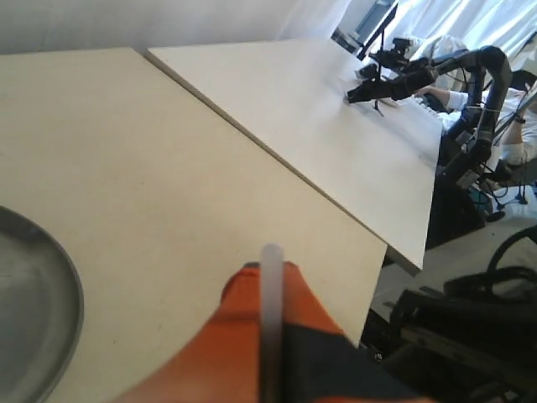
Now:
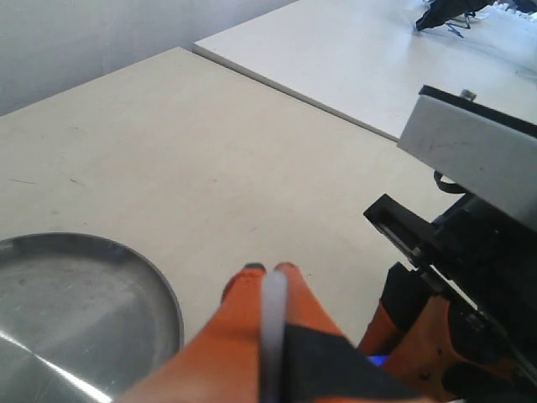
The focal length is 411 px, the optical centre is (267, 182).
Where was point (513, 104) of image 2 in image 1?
[413, 182]
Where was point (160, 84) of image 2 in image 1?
[104, 77]
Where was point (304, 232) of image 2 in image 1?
[221, 250]
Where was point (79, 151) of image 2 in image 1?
[2, 118]
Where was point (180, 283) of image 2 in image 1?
[87, 275]
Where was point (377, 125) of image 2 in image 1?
[302, 170]
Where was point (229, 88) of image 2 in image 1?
[173, 100]
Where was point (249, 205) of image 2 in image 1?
[173, 214]
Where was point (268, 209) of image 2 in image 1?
[190, 222]
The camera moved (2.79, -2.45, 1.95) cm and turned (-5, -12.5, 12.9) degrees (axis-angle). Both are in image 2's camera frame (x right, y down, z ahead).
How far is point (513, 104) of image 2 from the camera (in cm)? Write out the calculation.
Same point in image 1: (413, 182)
Lens distortion: small
Corrected for the turn = (413, 182) rotated by (5, 12.5, -12.9) degrees = (517, 97)
Parallax in y = 97 − 104 = -7 px, too small to triangulate
Depth ≈ 99.6 cm
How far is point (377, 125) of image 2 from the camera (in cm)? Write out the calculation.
Same point in image 1: (302, 170)
Lens distortion: small
Corrected for the turn = (302, 170) rotated by (5, 12.5, -12.9) degrees = (387, 114)
Parallax in y = 114 − 125 = -11 px
Pixels from centre = 114 − 182 = -68 px
Depth = (focal length × move down − pixels from centre × move ahead) ÷ parallax = (411 × (-2.45) − (-68) × 1.95) ÷ (-11) = (-1006.95 − (-132.6)) ÷ (-11) = -874.35 ÷ (-11) = 79.5 cm
